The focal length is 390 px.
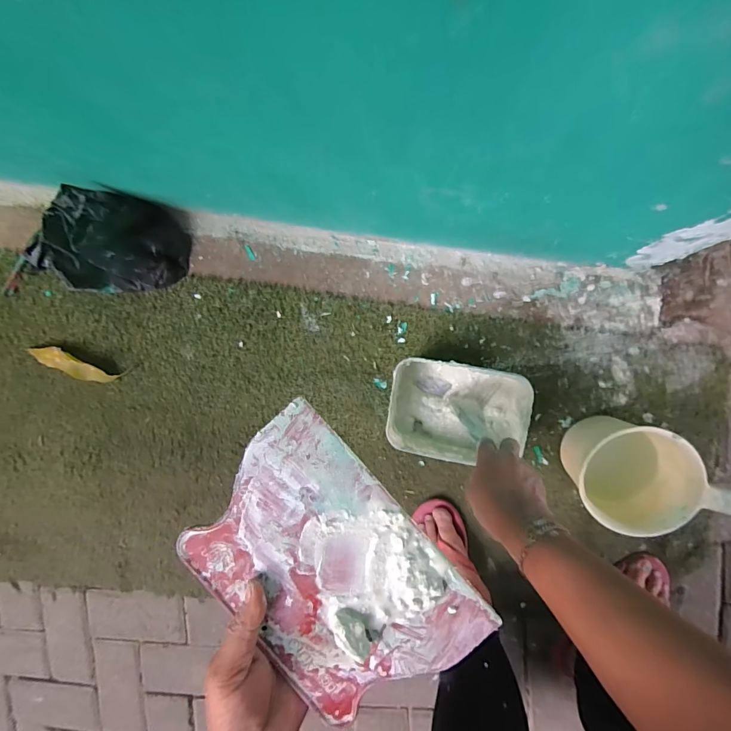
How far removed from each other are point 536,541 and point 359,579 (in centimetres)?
18.6

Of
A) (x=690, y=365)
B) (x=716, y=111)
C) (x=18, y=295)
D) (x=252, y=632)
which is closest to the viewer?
(x=716, y=111)

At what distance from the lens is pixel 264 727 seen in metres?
0.269

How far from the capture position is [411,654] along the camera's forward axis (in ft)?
0.929

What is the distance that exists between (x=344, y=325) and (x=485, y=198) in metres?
0.324

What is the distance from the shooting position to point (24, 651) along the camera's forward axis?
894 millimetres

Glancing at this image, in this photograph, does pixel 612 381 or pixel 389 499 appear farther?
pixel 612 381

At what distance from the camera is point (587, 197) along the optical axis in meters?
0.356

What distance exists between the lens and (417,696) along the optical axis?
761 millimetres

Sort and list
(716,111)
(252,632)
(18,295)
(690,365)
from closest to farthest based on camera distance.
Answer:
(716,111), (252,632), (690,365), (18,295)

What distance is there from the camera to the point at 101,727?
0.849 meters

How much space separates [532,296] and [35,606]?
1.194 m

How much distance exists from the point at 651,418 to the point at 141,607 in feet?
3.278

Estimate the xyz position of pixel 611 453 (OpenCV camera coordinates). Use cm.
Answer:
(37.7, 13.5, 60.2)

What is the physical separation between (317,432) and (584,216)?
13.68 inches

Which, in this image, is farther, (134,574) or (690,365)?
(134,574)

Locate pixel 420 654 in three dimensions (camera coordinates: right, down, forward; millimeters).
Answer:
(40, 208, 283)

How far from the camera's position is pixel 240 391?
70.0 cm

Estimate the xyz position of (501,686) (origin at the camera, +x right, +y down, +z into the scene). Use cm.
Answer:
(17.6, 41.4, 50.7)

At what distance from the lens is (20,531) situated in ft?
2.698

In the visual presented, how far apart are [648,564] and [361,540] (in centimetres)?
61.9

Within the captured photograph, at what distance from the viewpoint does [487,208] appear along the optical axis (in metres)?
0.423

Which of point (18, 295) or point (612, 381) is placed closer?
point (612, 381)
